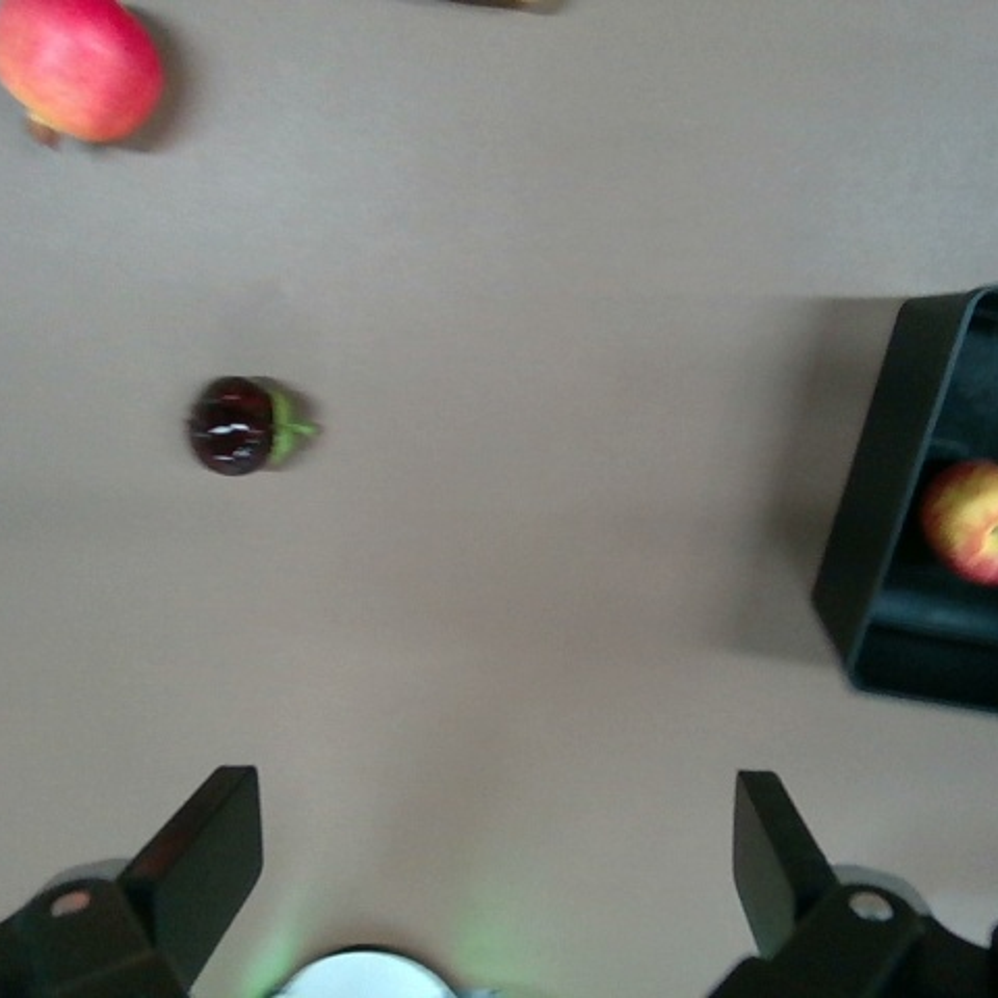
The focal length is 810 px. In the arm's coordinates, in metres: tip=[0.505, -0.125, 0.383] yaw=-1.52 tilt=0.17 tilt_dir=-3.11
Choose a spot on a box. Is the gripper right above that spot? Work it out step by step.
Box: at (874, 520)
Spot straight below the gripper: (532, 453)
Offset right in the picture ≈ 0.207 m
Offset up in the picture ≈ -0.034 m
Picture right, in the arm's axes = (cos(yaw), sin(yaw)) = (cos(-1.52), sin(-1.52)) = (0.051, -0.999)
Picture up, in the arm's axes = (-sin(yaw), cos(yaw)) = (0.999, 0.051)
Move = offset right · picture right + offset up · picture up = 0.207 · (0.051, -0.999) + (-0.034) · (0.999, 0.051) = (-0.023, -0.209) m
Goal = tip + move = (0.505, -0.125) + (-0.023, -0.209) = (0.482, -0.334) m
Distance to move = √((-0.023)² + (-0.209)²) = 0.210 m
Lined up (within 0.02 m)? 0.210 ≥ 0.02, so no
